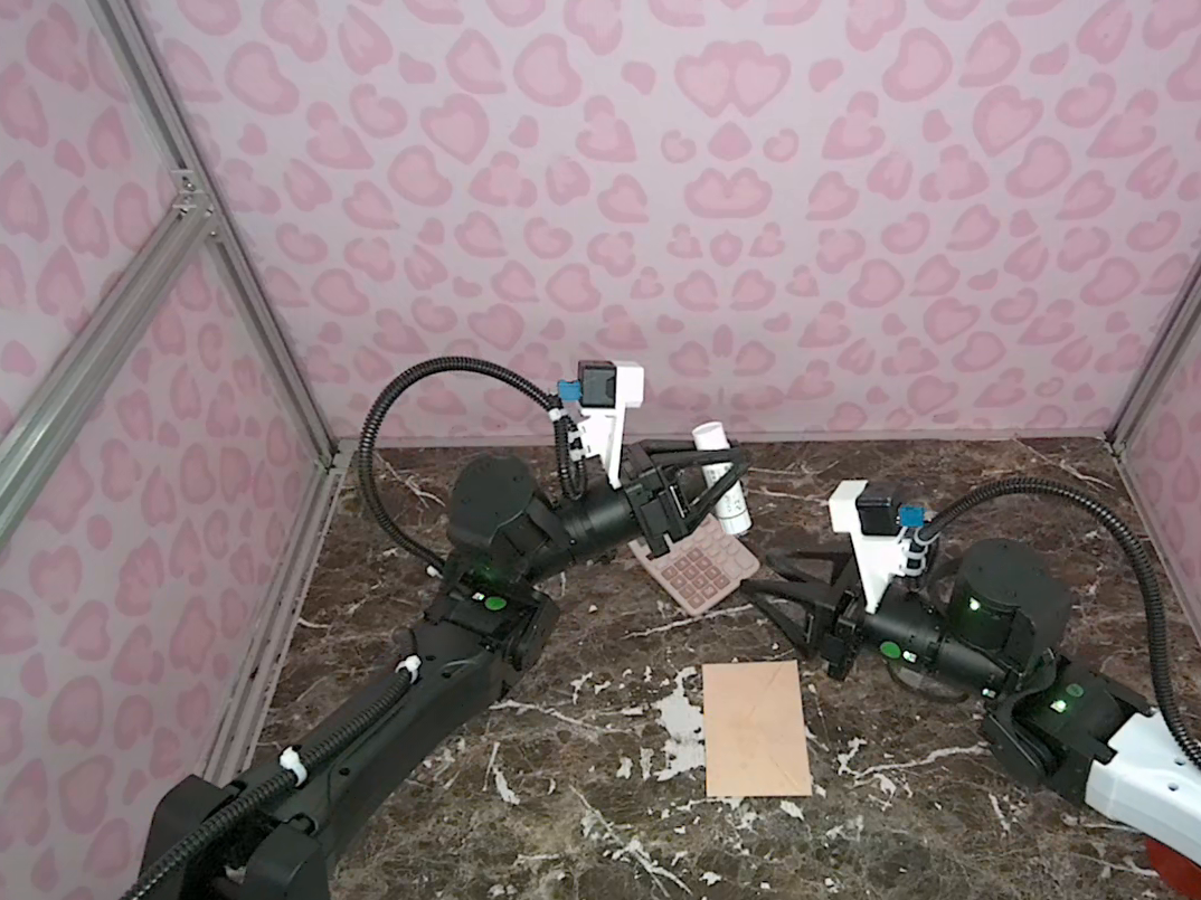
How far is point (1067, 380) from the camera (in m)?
1.20
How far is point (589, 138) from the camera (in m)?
0.94
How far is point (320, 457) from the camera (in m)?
1.26
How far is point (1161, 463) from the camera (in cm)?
120.1
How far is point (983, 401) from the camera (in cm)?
123.0
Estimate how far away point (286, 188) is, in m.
0.97
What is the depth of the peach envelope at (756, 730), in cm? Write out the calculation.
Real size: about 15.2 cm
Opposite edges: (752, 663), (759, 796)
Size in pixels = sqrt((759 - 752)^2 + (796 - 663)^2) = 133 px
Focal length: about 840 px
Depth = focal length * real size / size in pixels = 840 * 15.2 / 133 = 96.0 cm
